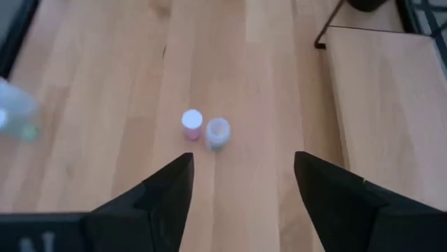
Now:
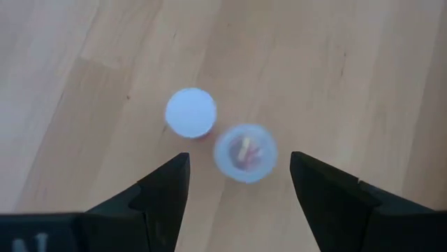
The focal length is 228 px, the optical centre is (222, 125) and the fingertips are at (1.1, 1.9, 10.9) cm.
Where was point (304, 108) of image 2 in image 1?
[244, 112]
